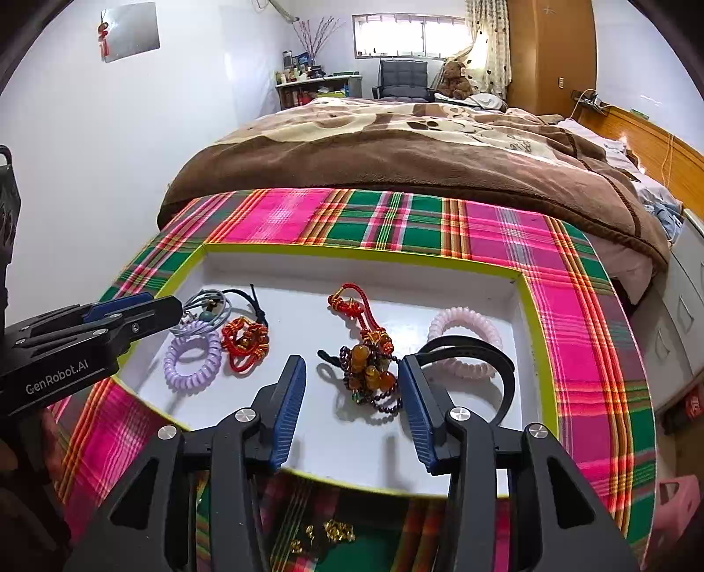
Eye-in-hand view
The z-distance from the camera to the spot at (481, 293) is 18.9 cm.
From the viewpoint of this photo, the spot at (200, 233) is 31.2 cm away.
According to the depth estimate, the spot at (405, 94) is 192.8 cm from the camera.
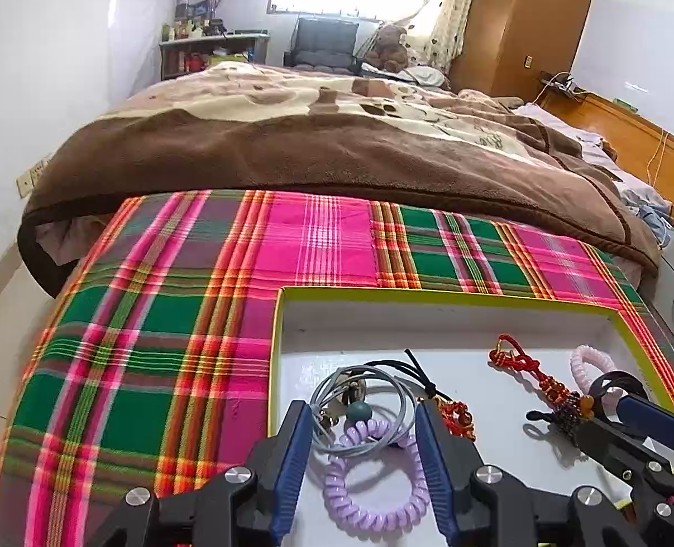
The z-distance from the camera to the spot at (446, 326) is 21.6 cm.
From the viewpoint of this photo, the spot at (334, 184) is 61.4 cm away.
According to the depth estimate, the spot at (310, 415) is 11.0 cm from the camera.
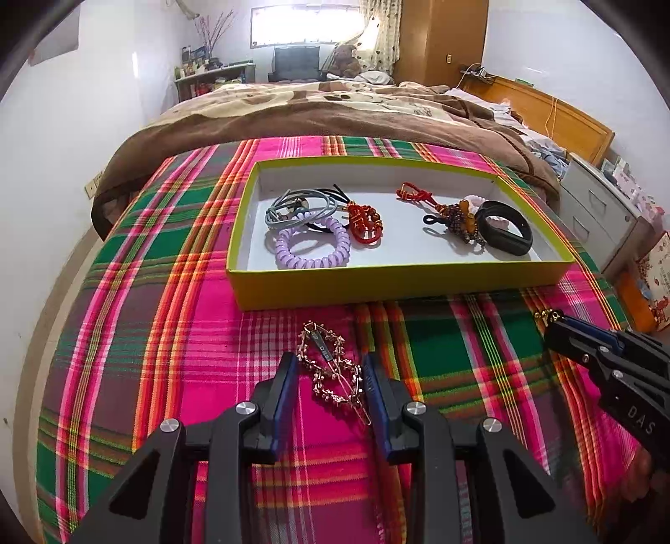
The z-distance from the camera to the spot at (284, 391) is 8.8 cm.
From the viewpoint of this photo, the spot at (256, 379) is 12.5 cm away.
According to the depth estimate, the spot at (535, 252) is 20.6 cm from the camera.
